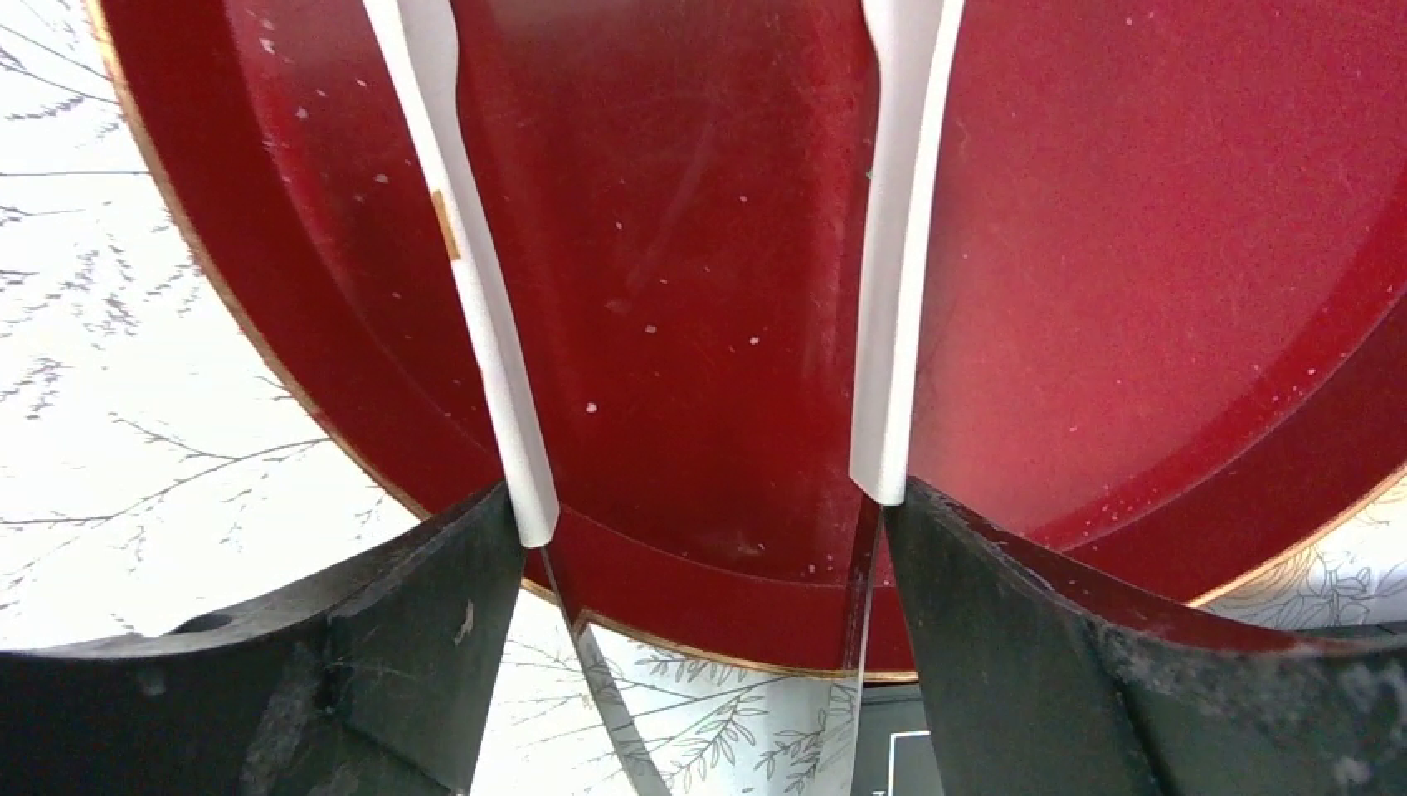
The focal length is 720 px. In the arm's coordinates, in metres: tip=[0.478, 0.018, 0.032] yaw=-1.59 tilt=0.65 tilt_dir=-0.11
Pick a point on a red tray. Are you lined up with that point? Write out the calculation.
Red tray: pixel (1165, 373)
Where the gripper would land if lowered vertically: (701, 463)
Gap right in the image ≈ 0.114 m
Gap up in the image ≈ 0.019 m
Image right, in the arm's axes = (cos(yaw), sin(yaw)) = (cos(-1.59), sin(-1.59)) = (-0.019, -1.000)
Image up, in the arm's axes = (-sin(yaw), cos(yaw)) = (1.000, -0.019)
Move = gap right · image right + gap up · image up = 0.114 · (-0.019, -1.000) + 0.019 · (1.000, -0.019) = (0.017, -0.114) m
Target = tip + move = (0.478, 0.018) + (0.017, -0.114) = (0.495, -0.096) m
Distance to move = √(0.017² + (-0.114)²) = 0.115 m
Lined up (within 0.02 m)? 0.115 ≥ 0.02, so no
